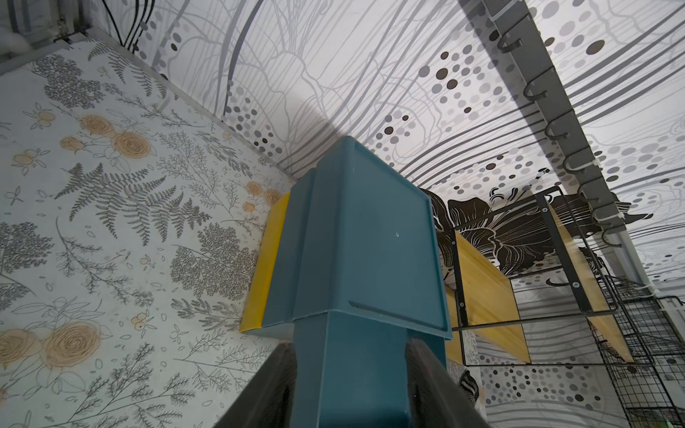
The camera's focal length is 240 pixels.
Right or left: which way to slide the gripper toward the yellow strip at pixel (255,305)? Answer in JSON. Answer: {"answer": "left"}
